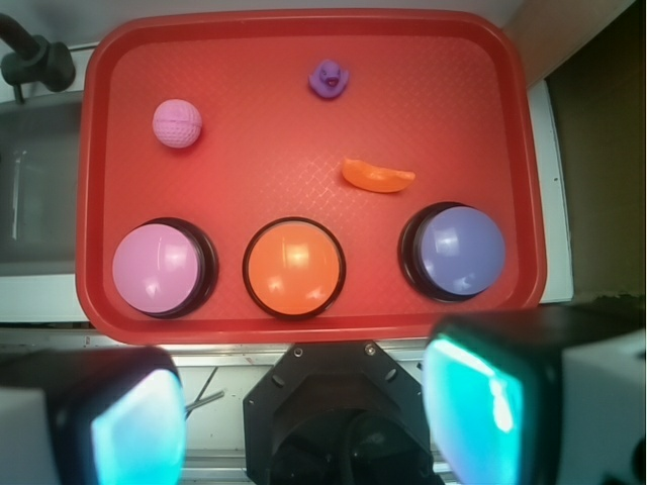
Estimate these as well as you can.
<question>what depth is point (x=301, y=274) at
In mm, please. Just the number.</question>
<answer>259</answer>
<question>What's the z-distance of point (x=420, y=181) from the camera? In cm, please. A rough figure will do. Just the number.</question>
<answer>31</answer>
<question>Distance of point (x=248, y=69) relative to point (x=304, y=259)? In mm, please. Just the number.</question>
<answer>200</answer>
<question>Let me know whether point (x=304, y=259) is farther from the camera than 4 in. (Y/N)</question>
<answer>Y</answer>
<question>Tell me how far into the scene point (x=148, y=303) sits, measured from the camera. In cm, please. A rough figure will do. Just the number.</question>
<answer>26</answer>
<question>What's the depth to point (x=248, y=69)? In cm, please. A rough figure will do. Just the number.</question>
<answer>32</answer>
